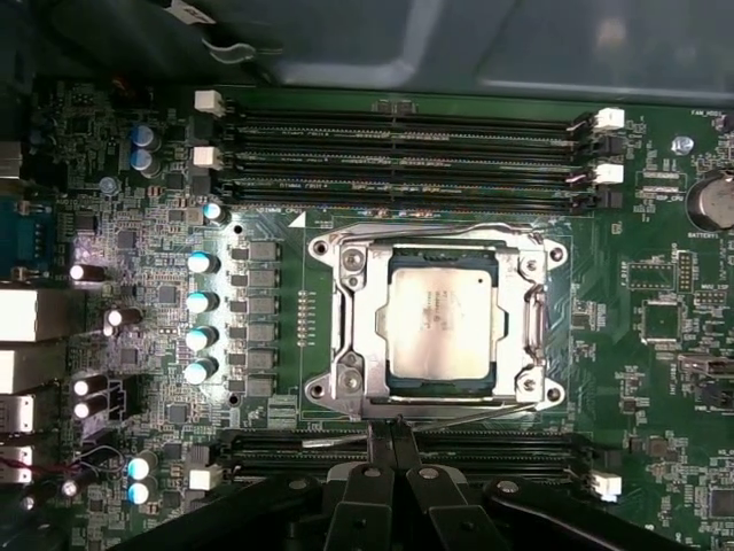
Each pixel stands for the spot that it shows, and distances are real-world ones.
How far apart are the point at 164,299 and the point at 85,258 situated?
34 millimetres

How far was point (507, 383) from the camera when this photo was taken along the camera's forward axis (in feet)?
0.572

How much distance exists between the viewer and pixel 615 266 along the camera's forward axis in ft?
0.600

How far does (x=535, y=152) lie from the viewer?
0.589 feet

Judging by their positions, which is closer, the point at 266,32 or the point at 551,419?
the point at 266,32

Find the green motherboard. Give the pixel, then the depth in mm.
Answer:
(643, 309), 183 mm

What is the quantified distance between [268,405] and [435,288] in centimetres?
7.9

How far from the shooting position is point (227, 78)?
0.573 ft

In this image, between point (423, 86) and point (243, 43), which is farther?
point (423, 86)

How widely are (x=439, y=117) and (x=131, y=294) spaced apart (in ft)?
0.454

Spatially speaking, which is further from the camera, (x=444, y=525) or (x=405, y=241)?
(x=405, y=241)

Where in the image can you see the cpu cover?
[530, 307]

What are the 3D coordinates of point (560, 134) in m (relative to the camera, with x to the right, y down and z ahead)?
(0.077, -0.059, 0.179)

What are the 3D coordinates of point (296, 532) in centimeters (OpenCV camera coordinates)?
(-1.5, 5.5, 10.1)

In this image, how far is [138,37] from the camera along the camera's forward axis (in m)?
0.148

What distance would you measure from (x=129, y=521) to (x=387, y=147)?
0.579ft

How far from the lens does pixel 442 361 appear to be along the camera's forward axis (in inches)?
6.78

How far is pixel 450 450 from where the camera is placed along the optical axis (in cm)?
17.7

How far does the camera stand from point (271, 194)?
0.176 metres
